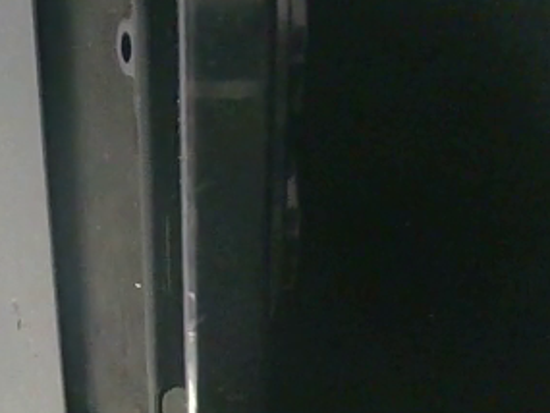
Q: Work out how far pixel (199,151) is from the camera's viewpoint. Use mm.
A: 66 mm
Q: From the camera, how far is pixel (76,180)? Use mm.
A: 197 mm
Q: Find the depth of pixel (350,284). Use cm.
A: 10.4 cm
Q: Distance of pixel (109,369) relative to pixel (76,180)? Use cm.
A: 5.3 cm
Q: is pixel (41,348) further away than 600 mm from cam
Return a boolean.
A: False
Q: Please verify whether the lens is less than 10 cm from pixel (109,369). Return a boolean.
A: False
